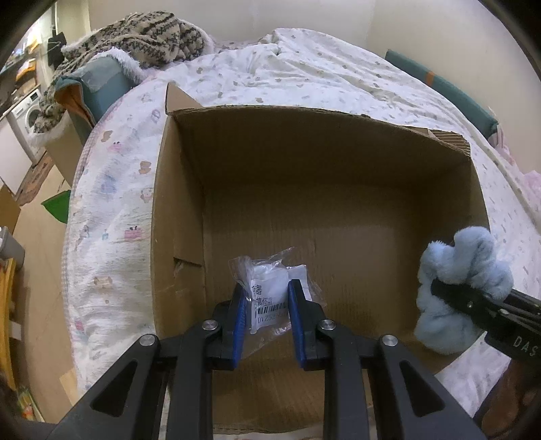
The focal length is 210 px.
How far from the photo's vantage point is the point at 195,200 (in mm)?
161

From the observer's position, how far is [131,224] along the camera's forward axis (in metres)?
0.21

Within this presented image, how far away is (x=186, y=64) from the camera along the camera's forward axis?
504 mm

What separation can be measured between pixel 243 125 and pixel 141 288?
0.611 ft

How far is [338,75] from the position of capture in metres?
0.61

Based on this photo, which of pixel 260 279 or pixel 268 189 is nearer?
pixel 260 279

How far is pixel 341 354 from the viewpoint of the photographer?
6.1 centimetres

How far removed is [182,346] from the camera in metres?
0.06

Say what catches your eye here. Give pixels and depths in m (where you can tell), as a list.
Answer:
- bed [112,210]: 0.213 m
- clear plastic packet [271,288]
- cardboard box [338,190]: 0.214 m

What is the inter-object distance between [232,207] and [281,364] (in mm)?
154

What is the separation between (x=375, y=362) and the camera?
6.0 centimetres

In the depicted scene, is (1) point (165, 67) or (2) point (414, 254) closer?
(2) point (414, 254)

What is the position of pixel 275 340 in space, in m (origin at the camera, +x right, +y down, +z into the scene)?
(0.007, 0.098, 0.168)

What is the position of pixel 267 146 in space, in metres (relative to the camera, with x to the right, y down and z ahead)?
(0.000, -0.061, 0.143)

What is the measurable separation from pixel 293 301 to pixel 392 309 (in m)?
0.16

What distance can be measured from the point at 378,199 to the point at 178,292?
224 mm

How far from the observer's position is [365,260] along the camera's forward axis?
201mm

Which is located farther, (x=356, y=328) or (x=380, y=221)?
(x=380, y=221)
